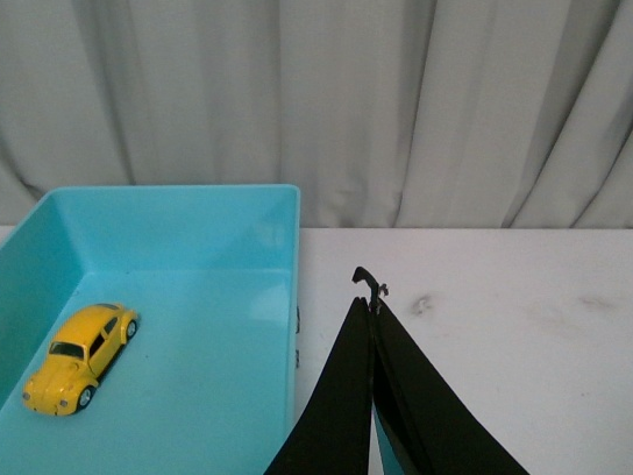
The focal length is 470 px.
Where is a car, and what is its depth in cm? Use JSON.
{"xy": [97, 332], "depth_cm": 37.1}
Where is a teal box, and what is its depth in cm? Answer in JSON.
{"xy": [194, 398], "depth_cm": 36.4}
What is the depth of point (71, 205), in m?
0.447
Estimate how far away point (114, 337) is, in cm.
39.0
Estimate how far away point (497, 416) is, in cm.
36.0
